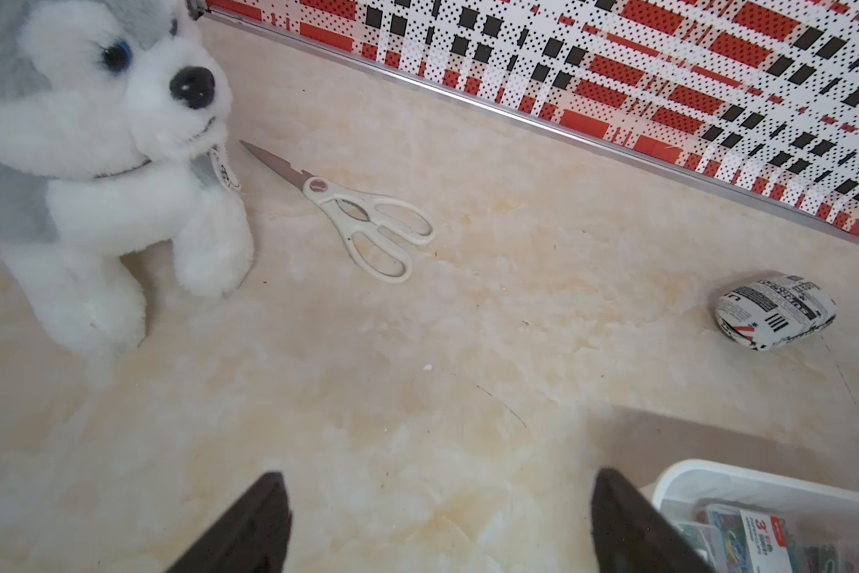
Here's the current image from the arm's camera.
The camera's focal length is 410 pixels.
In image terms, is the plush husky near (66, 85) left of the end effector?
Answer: Yes
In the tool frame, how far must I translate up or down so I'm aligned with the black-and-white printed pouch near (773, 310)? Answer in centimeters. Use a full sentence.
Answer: In gripper coordinates, the vertical correction needed to align with the black-and-white printed pouch near (773, 310) is 13.7 centimeters down.
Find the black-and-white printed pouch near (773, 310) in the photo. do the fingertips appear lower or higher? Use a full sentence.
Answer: In the photo, the fingertips appear lower than the black-and-white printed pouch near (773, 310).
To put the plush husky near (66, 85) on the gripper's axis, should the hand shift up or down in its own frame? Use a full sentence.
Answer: For pointing at the plush husky near (66, 85), the required vertical shift in gripper coordinates is up.
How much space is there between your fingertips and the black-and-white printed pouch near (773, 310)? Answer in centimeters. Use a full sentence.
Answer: The black-and-white printed pouch near (773, 310) sits 44.9 centimeters from the gripper's fingertips.
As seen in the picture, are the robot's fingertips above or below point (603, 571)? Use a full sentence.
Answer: The robot's fingertips appear above point (603, 571) in the picture.
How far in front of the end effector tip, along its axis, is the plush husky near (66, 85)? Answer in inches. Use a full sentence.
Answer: Depth-wise, along the approach, the plush husky near (66, 85) lies in front of the fingers by 4.2 inches.
